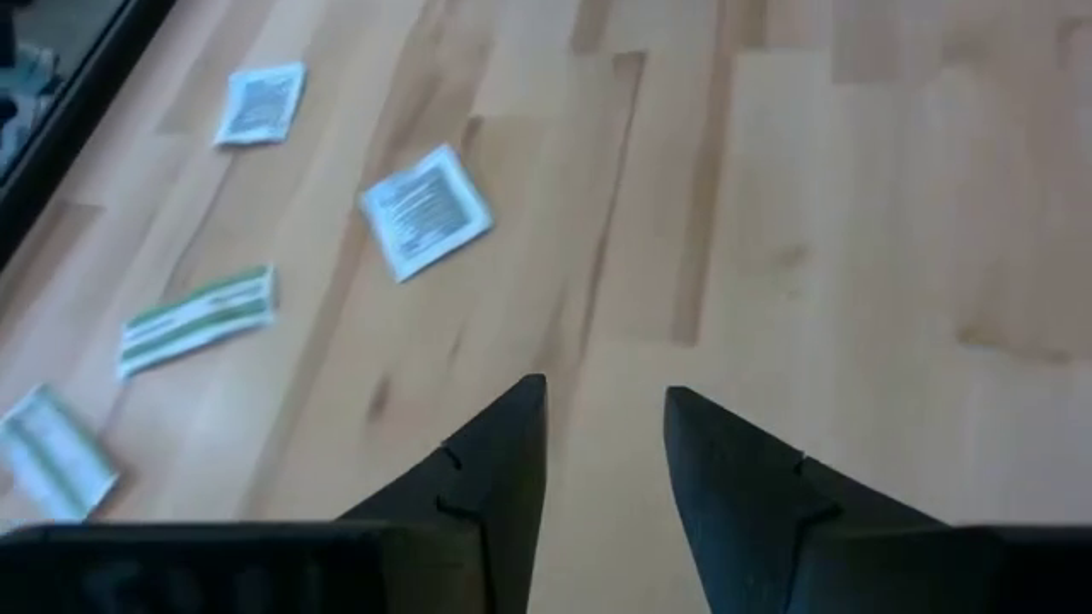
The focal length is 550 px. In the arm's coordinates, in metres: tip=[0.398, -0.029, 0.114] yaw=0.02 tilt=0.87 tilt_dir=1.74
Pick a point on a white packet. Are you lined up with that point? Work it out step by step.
White packet: at (427, 208)
Spot straight below the gripper: (632, 502)
Error right in the image ≈ -0.088 m
Error up in the image ≈ 0.139 m
Image right, in the arm's axes = (cos(yaw), sin(yaw)) = (cos(0.02), sin(0.02)) = (1.000, 0.020)
Image up, in the arm's axes = (-sin(yaw), cos(yaw)) = (-0.020, 1.000)
Move = error right * image right + error up * image up = -0.088 * (1.000, 0.020) + 0.139 * (-0.020, 1.000) = (-0.091, 0.137) m
New position = tip + move = (0.398, -0.029) + (-0.091, 0.137) = (0.307, 0.108) m
Length of the move = sqrt((-0.091)^2 + 0.137^2) = 0.164 m
Lined up (within 0.02 m)? 0.164 >= 0.02, so no
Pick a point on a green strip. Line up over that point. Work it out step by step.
Green strip: at (195, 319)
Spot straight below the gripper: (632, 502)
Error right in the image ≈ -0.211 m
Error up in the image ≈ 0.096 m
Image right, in the arm's axes = (cos(yaw), sin(yaw)) = (cos(0.02), sin(0.02)) = (1.000, 0.020)
Image up, in the arm's axes = (-sin(yaw), cos(yaw)) = (-0.020, 1.000)
Move = error right * image right + error up * image up = -0.211 * (1.000, 0.020) + 0.096 * (-0.020, 1.000) = (-0.213, 0.092) m
New position = tip + move = (0.398, -0.029) + (-0.213, 0.092) = (0.185, 0.063) m
Length of the move = sqrt((-0.213)^2 + 0.092^2) = 0.232 m
Lined up before moving (within 0.02 m)? 0.232 >= 0.02, so no
